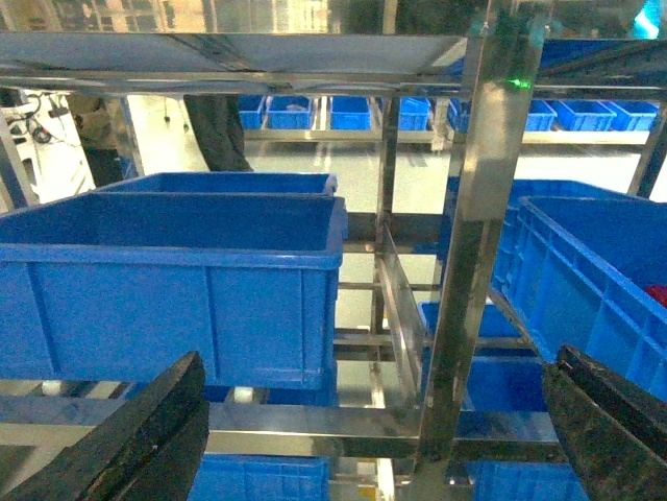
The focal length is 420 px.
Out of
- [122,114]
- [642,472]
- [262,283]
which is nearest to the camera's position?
[642,472]

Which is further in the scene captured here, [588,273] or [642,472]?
[588,273]

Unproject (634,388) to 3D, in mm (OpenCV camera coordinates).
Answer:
(56, 25, 81)

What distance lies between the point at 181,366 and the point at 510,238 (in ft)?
2.208

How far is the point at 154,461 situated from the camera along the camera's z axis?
0.080m

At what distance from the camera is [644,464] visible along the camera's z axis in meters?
0.070

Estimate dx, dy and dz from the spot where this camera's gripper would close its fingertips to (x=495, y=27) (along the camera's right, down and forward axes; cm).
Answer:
(8.1, -16.2, 14.9)

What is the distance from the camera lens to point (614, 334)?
1.303 ft

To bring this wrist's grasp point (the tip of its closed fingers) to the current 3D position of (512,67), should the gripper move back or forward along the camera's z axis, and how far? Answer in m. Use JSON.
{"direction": "forward", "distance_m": 0.160}

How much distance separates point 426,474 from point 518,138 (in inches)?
14.61

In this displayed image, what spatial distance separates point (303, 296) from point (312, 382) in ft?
0.359

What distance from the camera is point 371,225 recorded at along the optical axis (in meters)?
1.122

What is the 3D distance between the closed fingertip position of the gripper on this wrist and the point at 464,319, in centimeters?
28.0

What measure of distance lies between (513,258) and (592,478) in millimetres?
627

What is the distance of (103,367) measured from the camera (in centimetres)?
49.0

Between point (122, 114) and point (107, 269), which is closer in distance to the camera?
point (107, 269)

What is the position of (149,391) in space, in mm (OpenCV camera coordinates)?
(-39, 26, 84)

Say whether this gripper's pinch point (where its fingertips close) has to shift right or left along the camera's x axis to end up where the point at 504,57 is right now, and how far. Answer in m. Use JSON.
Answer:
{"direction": "right", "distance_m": 0.090}

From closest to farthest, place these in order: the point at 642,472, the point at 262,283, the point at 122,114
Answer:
1. the point at 642,472
2. the point at 262,283
3. the point at 122,114

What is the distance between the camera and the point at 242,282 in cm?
43.8

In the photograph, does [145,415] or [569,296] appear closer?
[145,415]

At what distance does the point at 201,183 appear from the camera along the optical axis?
3.396 ft

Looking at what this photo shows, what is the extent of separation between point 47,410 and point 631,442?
566 mm

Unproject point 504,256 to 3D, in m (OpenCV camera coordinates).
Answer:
(0.268, -0.010, 0.705)

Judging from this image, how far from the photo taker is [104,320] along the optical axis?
465 millimetres

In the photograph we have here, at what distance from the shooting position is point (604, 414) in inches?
3.09

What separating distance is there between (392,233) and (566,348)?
3.398ft
